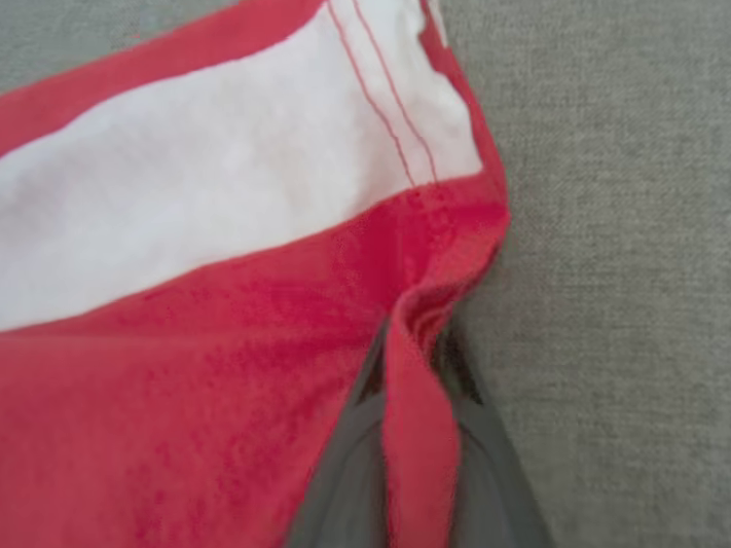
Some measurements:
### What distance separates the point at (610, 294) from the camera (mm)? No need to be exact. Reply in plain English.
86 millimetres or so.

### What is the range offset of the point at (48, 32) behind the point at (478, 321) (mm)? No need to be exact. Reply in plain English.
by 85 millimetres

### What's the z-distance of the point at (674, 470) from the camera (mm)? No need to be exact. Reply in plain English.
74 millimetres from the camera.

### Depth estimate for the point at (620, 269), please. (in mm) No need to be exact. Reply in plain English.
The camera is 87 millimetres from the point at (620, 269).

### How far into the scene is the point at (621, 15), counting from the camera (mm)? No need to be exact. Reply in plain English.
105 millimetres or so.

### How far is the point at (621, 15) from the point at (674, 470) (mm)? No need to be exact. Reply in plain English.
Best guess: 92 millimetres.

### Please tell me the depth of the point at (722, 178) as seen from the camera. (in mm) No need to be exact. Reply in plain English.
Maybe 85 millimetres.

